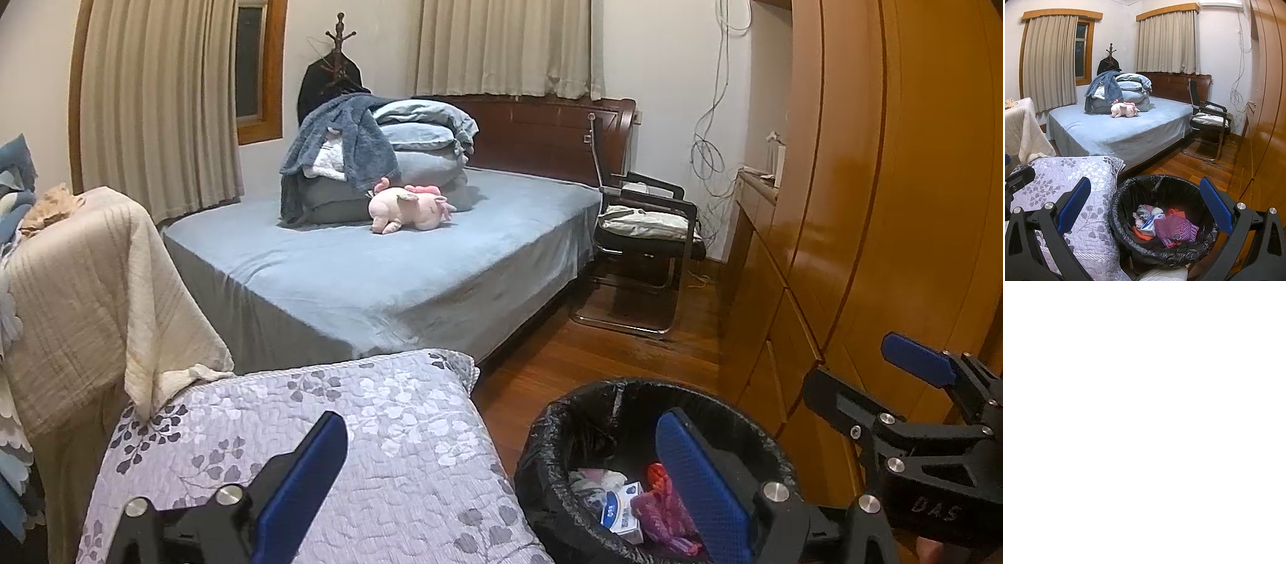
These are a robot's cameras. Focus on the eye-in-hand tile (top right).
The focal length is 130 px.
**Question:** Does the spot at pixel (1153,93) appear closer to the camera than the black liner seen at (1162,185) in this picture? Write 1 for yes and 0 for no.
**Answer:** 0

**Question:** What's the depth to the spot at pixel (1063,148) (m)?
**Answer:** 1.34 meters

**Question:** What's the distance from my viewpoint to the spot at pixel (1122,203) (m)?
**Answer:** 0.38 meters

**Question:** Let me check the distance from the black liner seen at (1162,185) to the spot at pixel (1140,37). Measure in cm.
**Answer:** 322 centimeters

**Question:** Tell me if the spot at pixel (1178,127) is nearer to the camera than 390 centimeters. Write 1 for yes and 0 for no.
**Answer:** 1

